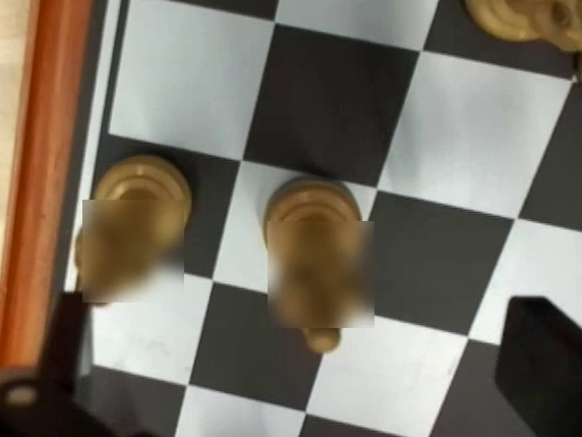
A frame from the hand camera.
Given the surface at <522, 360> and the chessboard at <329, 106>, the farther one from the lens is the chessboard at <329, 106>.
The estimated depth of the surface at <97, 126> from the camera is 219 millimetres.
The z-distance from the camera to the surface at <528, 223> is 231 millimetres.
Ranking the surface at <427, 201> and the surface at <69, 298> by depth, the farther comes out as the surface at <427, 201>.
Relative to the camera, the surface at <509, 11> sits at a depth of 197 millimetres.
